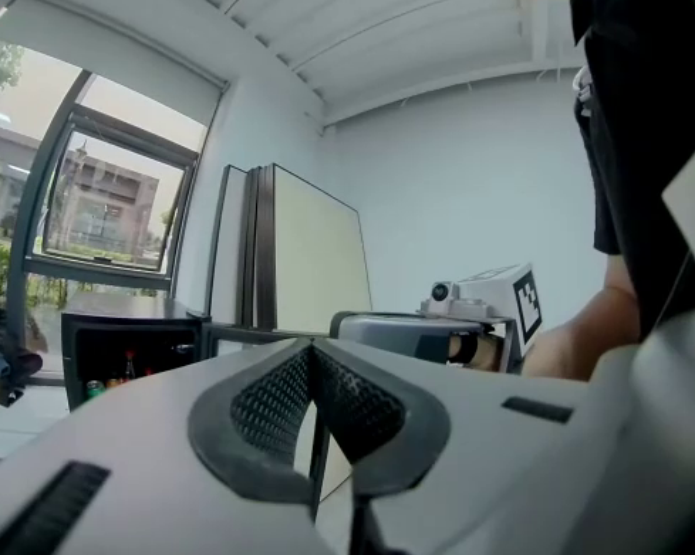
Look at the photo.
What distance is point (444,60) from the camera at (feet)?

3.8

checking depth order, point (313,159) or the fridge near (132,355) nearer the camera?

fridge near (132,355)

Is point (323,67) less than 2.5 feet from the camera?

no

Depth of point (428,271) minus depth of point (206,352) (feet)?

3.2

Which is farther away in this picture, point (225,232) or point (488,135)?

point (488,135)

Distance from the fridge near (132,355) to point (313,159) (feet)?

6.2

how far away is point (488,135) from point (428,271)
I need it in feet.

3.7

